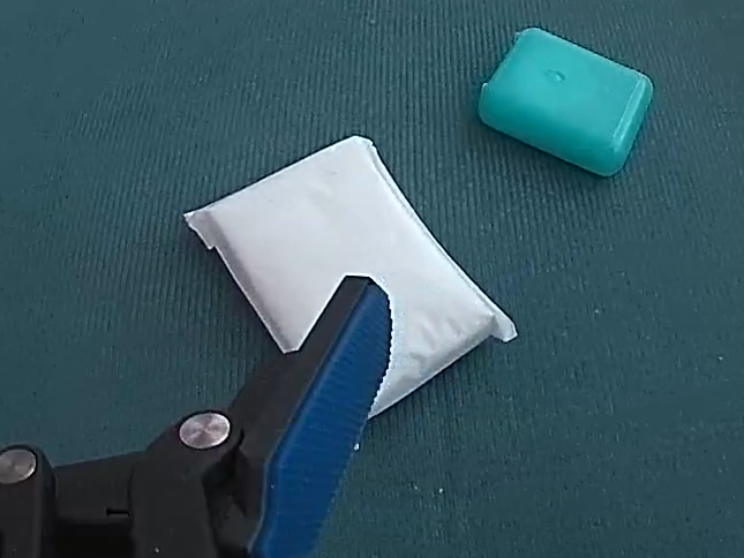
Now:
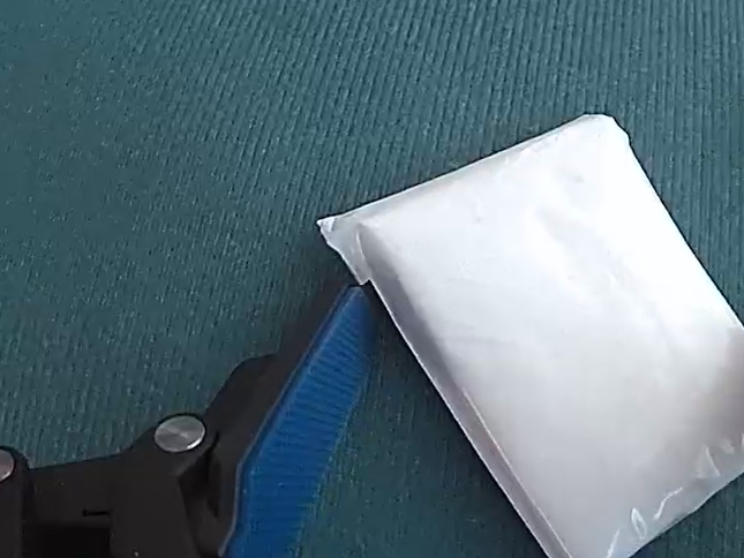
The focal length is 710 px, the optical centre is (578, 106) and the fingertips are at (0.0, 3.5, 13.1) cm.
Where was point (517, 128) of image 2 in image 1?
[292, 154]
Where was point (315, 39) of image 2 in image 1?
[156, 122]
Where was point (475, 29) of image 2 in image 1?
[258, 97]
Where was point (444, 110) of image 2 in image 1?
[241, 151]
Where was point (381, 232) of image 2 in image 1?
[218, 216]
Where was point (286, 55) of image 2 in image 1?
[141, 135]
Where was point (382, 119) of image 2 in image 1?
[203, 163]
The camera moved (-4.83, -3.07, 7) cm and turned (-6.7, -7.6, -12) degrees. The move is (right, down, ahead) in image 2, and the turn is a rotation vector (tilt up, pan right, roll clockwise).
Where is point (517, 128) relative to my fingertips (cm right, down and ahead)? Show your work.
Match in image 1: (292, 154)
Lens distortion: too large to triangulate
Depth ≈ 14.7 cm
Right of the camera = (x - centre x) · depth / focal length = (517 - 578) · 14.7 / 710 = -1.3 cm
Down from the camera = (y - centre y) · depth / focal length = (128 - 106) · 14.7 / 710 = 0.5 cm
Offset = (right, down, depth) - fingertips = (-1.3, 0.5, 14.7) - (0.0, 3.5, 13.1) = (-1.3, -3.0, 1.6) cm
Between the fingers? no
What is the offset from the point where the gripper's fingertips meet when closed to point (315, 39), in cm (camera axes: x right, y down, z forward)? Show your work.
Match in image 1: (156, 122)
Lens distortion: too large to triangulate
Depth ≈ 14.7 cm
Right of the camera ≈ -5.7 cm
Down from the camera ≈ -1.5 cm
Offset = (right, down, depth) - fingertips = (-5.7, -1.5, 14.7) - (0.0, 3.5, 13.1) = (-5.7, -5.0, 1.6) cm
Between the fingers? no
